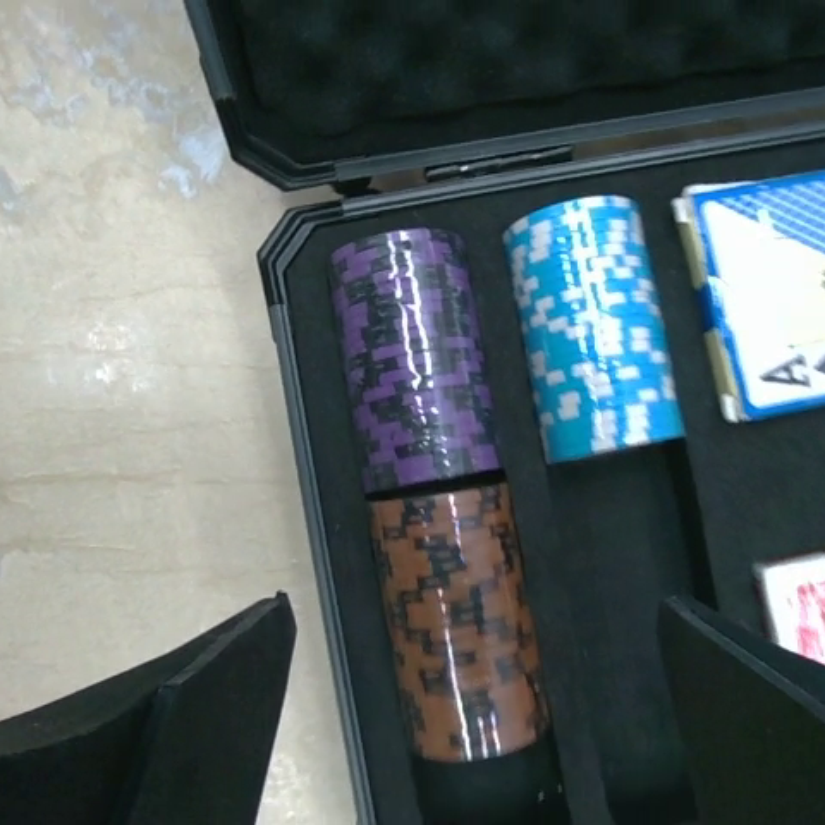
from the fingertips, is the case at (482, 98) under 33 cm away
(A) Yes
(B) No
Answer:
A
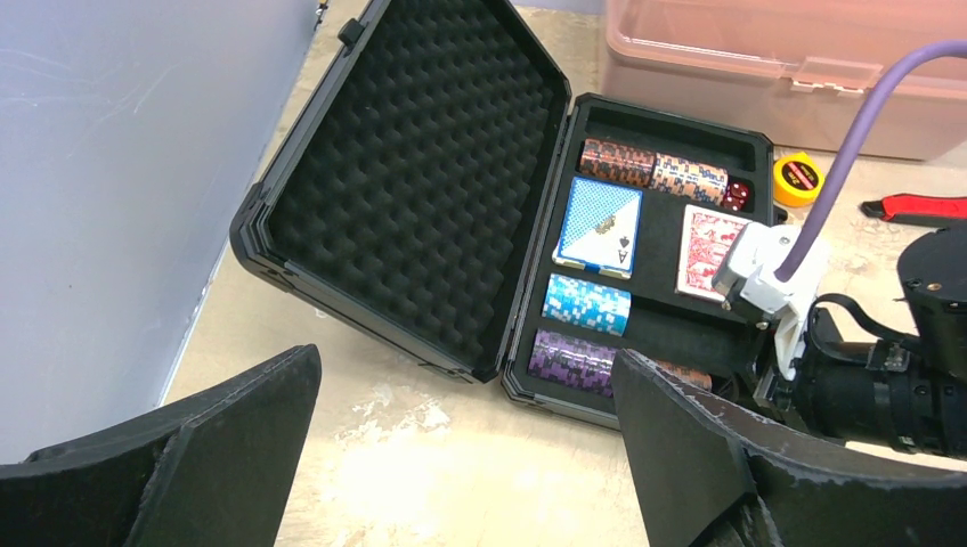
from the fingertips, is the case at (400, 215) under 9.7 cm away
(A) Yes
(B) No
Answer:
B
